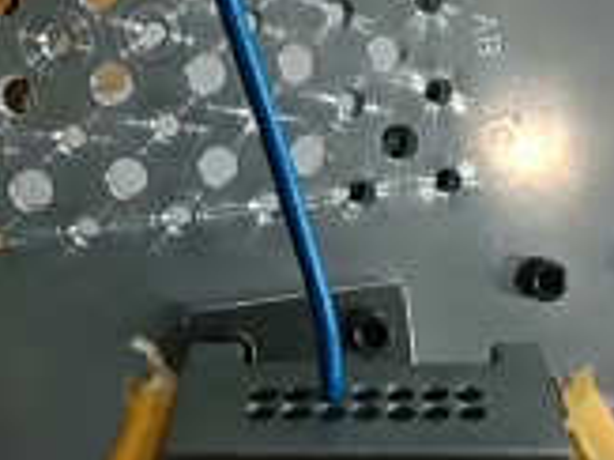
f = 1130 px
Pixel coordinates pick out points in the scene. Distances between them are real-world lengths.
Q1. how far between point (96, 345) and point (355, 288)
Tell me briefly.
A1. Straight line: 5.8 cm.

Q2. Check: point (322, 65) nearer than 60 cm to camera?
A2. Yes.

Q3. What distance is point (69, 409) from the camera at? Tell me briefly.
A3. About 24.9 cm.

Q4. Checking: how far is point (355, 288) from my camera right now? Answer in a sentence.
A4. That's 25.0 cm.

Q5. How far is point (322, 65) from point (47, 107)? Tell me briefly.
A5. Around 5.9 cm, point to point.

